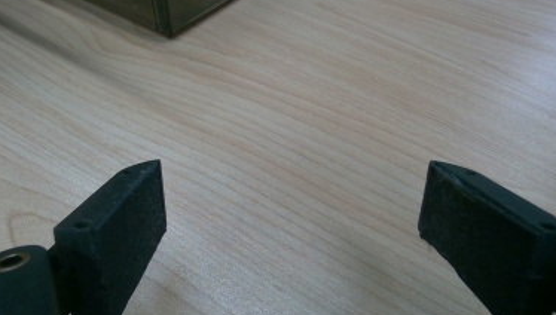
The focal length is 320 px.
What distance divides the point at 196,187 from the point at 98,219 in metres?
0.070

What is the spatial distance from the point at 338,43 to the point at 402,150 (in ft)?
0.293

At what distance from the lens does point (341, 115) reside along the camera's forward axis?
165mm

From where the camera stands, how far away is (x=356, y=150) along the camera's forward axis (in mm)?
151

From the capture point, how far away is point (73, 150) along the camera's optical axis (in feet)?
0.444

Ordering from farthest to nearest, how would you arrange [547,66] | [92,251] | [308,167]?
[547,66] > [308,167] > [92,251]

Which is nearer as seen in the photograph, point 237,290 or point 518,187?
point 237,290

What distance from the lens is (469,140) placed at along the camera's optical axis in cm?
16.3

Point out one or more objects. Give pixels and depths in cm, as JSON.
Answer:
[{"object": "box", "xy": [165, 0], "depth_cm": 17.3}]

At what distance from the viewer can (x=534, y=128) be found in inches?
6.84

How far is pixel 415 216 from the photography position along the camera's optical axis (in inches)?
5.23

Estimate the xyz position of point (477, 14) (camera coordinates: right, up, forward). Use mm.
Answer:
(153, 110, 251)

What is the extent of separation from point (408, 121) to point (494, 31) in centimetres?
13.2

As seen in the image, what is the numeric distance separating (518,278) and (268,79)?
5.53 inches

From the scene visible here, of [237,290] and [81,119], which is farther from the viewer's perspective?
[81,119]

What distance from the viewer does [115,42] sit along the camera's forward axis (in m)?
0.185

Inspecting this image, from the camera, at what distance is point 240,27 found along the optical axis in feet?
0.682

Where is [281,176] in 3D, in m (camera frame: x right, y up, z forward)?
(0.001, -0.008, 0.138)
